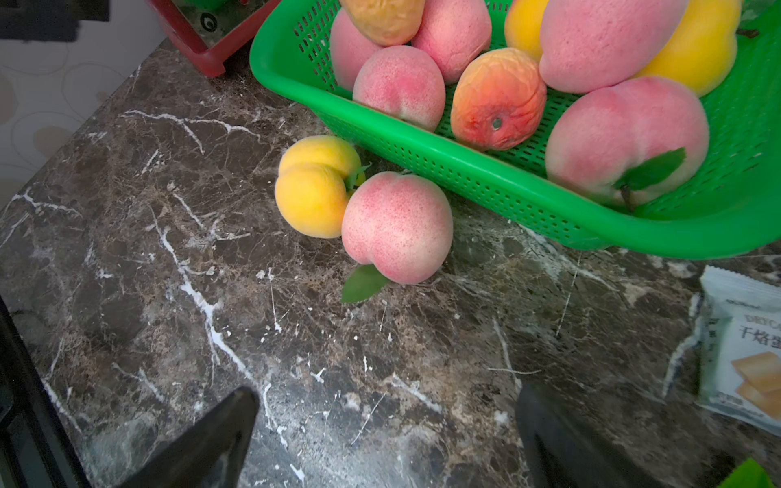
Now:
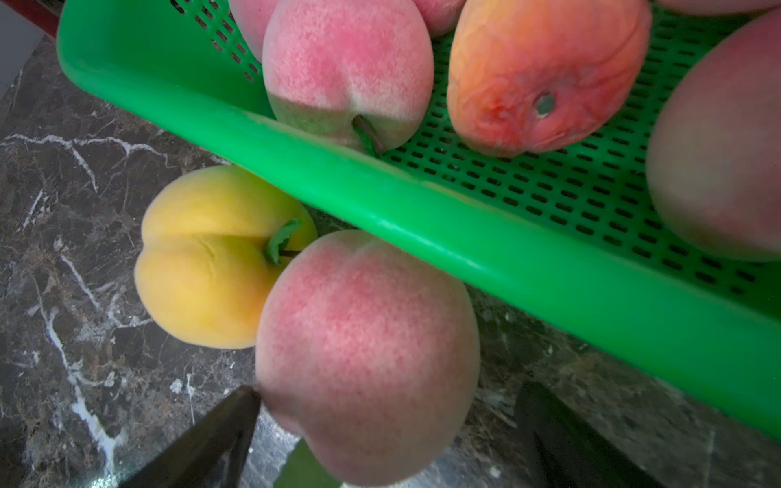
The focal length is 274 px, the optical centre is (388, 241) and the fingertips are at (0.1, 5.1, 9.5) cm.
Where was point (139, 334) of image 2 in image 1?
[234, 244]
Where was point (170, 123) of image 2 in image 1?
[318, 103]
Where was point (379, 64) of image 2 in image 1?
[418, 94]
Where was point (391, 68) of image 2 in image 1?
[424, 97]
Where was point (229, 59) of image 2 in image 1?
[320, 79]
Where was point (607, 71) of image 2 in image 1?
[523, 110]
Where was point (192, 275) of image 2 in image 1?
[315, 182]
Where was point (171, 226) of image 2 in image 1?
[305, 158]
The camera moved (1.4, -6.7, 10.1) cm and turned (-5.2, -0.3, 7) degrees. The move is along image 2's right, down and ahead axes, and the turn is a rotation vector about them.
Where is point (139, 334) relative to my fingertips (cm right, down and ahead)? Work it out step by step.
Match in image 1: (234, 244)
Lens distortion: small
Without the rotation = (234, 244) rotated by (5.2, 0.3, -7) degrees = (236, 238)
Parallax in x = 236 − 139 = 97 px
Pixels from centre = 236 − 388 = -152 px
Depth = (focal length × move right − pixels from centre × move ahead) ÷ parallax = (274 × 1.4 − (-152) × 10.1) ÷ 97 = (383.6 − (-1535.2)) ÷ 97 = 1918.8 ÷ 97 = 19.8 cm
Right of the camera ≈ -18.1 cm
Down from the camera ≈ 6.3 cm
Offset = (right, down, depth) − fingertips = (-18.1, 6.3, 19.8) − (0.1, 5.1, 9.5) = (-18.2, 1.2, 10.3) cm
Is that point where the fingertips would close? no
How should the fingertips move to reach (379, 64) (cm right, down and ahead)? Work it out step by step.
Match in image 1: (418, 94)
Lens distortion: small, but non-square pixels can throw off triangulation
Depth ≈ 11.1 cm
Right of the camera ≈ -0.4 cm
Down from the camera ≈ -6.7 cm
Offset = (right, down, depth) − fingertips = (-0.4, -6.7, 11.1) − (0.1, 5.1, 9.5) = (-0.5, -11.8, 1.6) cm
Is that point where the fingertips would close? no
